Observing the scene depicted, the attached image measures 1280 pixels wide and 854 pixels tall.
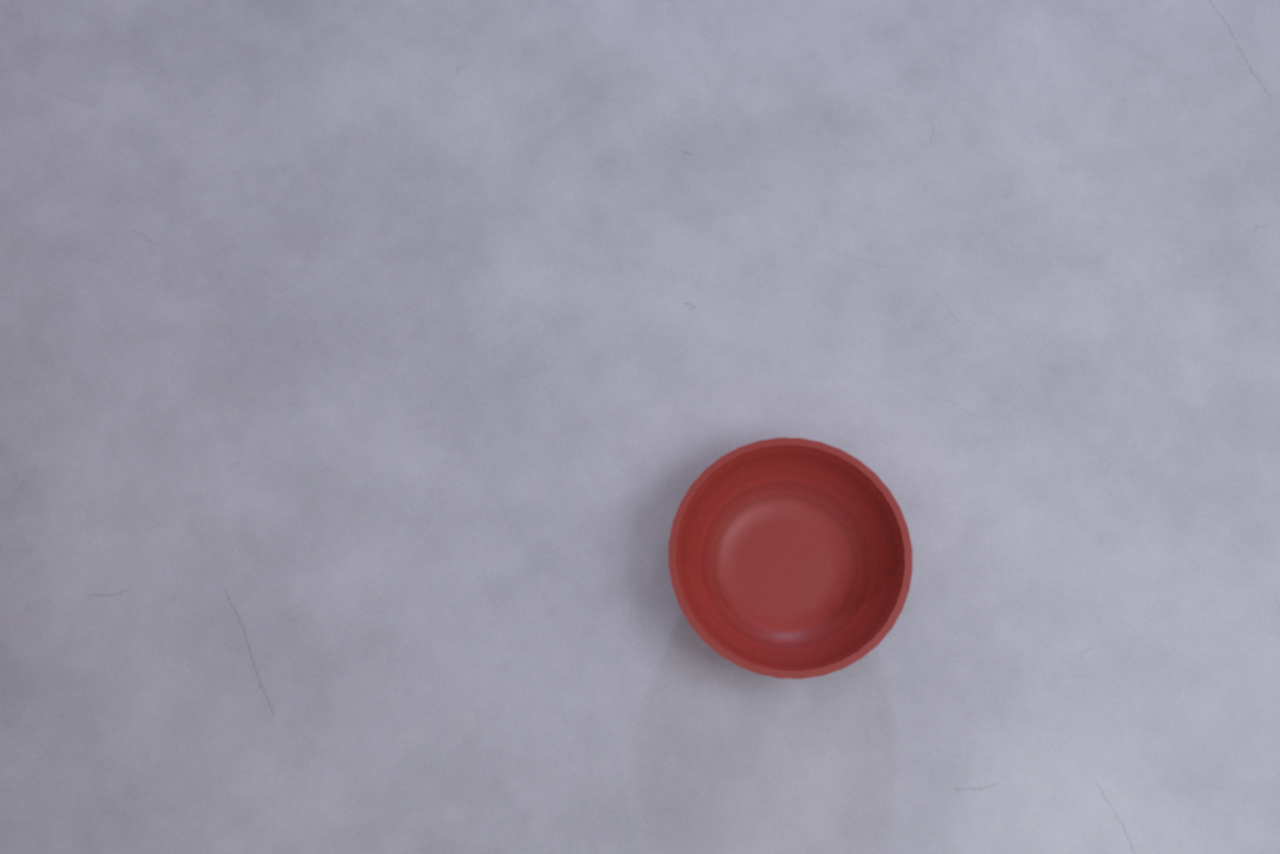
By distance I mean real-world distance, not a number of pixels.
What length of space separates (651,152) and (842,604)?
21.2 cm

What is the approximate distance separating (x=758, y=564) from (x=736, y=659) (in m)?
0.049

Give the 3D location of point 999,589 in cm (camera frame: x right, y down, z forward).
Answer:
(14.5, 6.5, 60.5)

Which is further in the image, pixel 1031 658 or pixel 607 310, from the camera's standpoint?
pixel 607 310

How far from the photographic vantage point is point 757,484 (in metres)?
0.605

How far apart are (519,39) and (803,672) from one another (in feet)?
1.005

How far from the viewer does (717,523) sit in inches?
23.72

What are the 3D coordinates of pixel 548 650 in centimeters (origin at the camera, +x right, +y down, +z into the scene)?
(-3.6, 8.9, 59.9)

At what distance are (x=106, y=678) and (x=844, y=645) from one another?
0.955 feet

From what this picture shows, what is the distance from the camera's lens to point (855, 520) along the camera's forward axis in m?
0.601

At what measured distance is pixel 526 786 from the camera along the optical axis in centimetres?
58.5

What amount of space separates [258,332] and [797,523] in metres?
0.239

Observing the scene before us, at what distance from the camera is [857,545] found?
60.2cm

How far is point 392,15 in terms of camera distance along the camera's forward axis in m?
0.672

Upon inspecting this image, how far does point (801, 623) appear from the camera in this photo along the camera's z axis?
597mm

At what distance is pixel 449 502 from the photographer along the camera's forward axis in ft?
2.015

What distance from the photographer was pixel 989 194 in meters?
0.650

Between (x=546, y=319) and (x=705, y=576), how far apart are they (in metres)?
0.129

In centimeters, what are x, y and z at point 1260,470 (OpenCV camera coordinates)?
(25.5, 1.8, 61.8)

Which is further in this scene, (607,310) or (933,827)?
(607,310)
